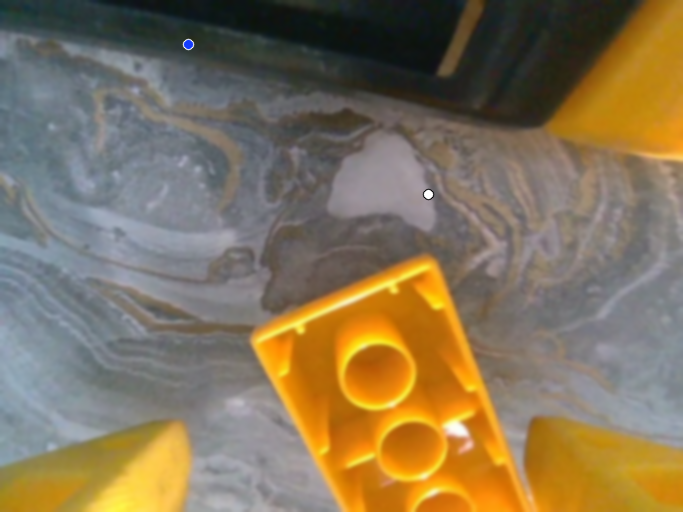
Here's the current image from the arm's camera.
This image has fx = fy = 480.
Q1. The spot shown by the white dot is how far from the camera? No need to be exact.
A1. 9 centimeters

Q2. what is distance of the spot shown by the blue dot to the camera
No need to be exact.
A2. 6 centimeters

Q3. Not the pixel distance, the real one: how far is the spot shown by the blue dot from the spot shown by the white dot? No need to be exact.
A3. 5 centimeters

